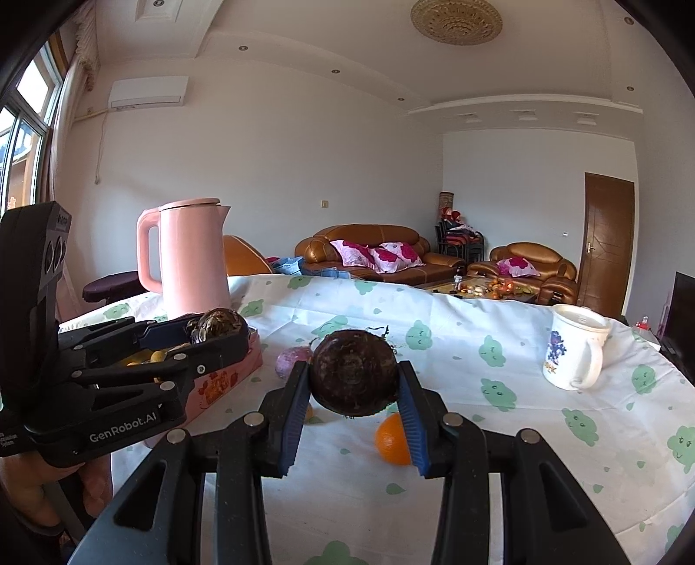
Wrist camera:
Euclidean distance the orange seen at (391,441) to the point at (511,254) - 155.6 in
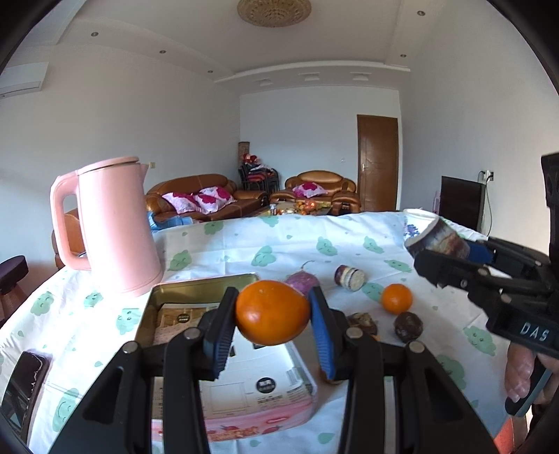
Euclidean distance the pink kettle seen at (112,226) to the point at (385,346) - 14.1 in
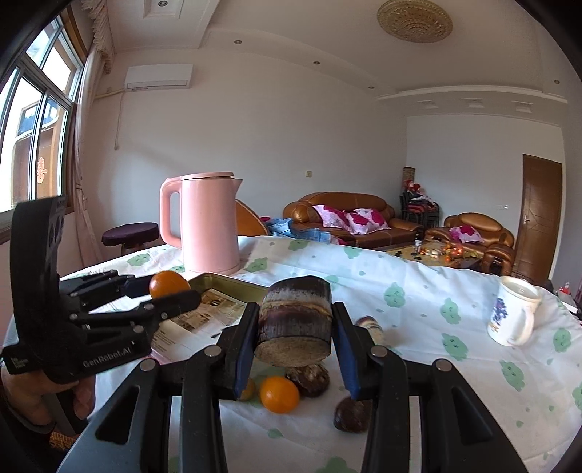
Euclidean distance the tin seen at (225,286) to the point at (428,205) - 165.8 in
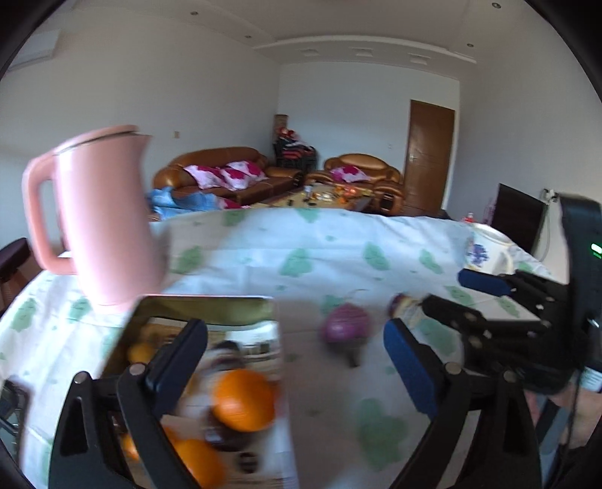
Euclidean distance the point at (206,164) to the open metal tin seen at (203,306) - 107.8 in
